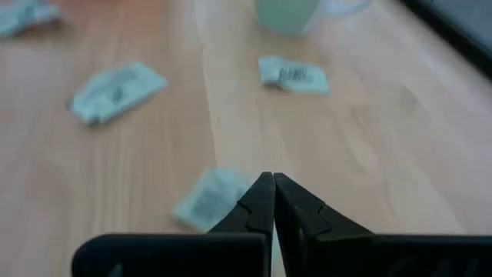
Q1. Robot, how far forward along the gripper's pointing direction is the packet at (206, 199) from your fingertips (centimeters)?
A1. Roughly 1.8 cm ahead of the tips.

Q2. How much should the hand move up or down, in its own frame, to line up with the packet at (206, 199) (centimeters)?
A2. Go 2.1 cm down.

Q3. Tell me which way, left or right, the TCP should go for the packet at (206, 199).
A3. Pretty sure it's left.

